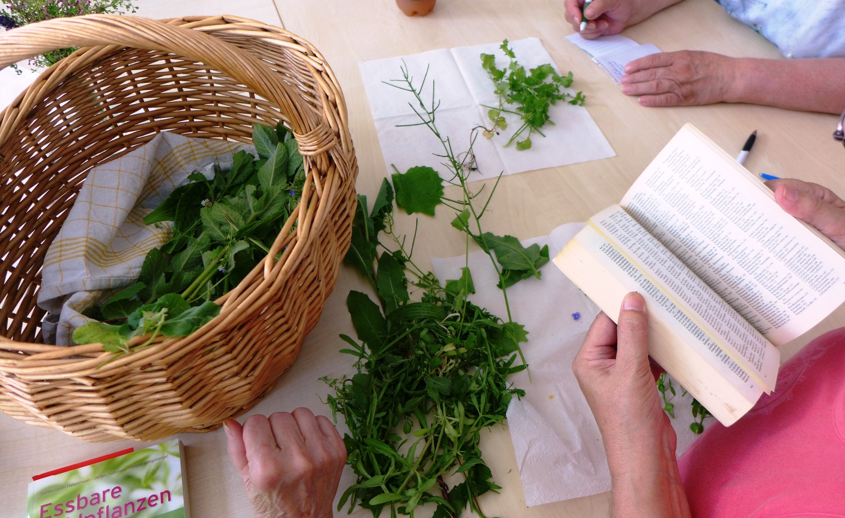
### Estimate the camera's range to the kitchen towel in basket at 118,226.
567 millimetres

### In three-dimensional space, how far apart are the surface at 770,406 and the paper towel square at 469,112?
447 millimetres

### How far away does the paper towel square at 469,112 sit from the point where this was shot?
755 millimetres

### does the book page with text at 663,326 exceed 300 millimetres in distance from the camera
Yes

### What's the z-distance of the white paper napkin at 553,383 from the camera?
567 millimetres

